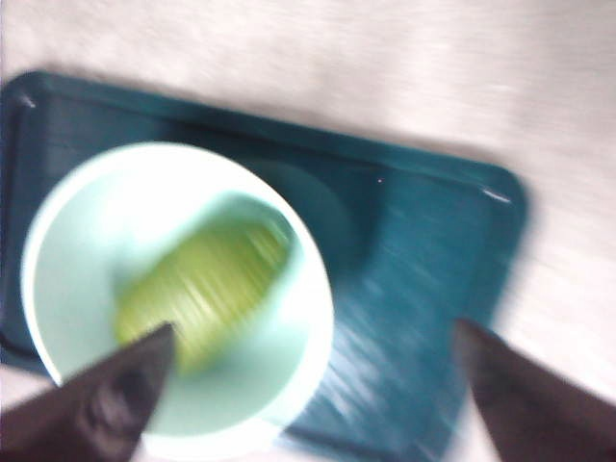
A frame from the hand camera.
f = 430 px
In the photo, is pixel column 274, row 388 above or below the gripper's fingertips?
below

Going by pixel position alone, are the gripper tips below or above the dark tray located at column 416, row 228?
below

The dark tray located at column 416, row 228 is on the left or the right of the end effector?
right

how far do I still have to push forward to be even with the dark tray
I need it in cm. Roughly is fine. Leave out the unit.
8

